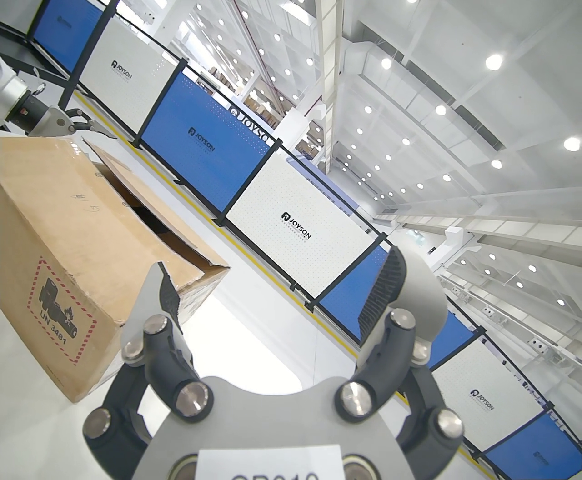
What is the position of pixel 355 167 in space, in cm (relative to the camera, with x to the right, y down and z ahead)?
(255.0, -258.0, 767.9)

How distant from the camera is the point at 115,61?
229.5 cm

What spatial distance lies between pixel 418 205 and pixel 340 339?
7.158 m

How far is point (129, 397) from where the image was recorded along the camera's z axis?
0.072 m

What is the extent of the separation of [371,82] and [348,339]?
242.16 inches

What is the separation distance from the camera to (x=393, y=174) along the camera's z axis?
24.885ft

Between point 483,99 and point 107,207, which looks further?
point 483,99

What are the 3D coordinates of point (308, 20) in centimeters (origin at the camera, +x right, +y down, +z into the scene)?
(53.9, -452.8, 414.4)

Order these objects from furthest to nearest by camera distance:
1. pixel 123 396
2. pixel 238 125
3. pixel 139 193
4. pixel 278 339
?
pixel 238 125 > pixel 278 339 > pixel 139 193 > pixel 123 396

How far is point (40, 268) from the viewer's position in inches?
8.53

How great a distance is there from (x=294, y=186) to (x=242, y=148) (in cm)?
72.5

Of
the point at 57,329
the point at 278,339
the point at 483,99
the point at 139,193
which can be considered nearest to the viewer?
the point at 57,329

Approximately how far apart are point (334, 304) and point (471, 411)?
206.4cm

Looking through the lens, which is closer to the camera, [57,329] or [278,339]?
[57,329]

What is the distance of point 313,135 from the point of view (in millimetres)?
7232

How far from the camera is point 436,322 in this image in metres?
0.082

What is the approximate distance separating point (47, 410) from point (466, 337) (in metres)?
3.237

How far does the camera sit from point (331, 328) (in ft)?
7.945

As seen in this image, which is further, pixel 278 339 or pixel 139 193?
pixel 278 339

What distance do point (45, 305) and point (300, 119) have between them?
21.080ft

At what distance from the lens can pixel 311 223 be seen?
2475mm

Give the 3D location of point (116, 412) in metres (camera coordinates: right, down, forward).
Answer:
(-0.052, 0.053, 0.066)

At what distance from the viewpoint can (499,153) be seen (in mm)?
4486
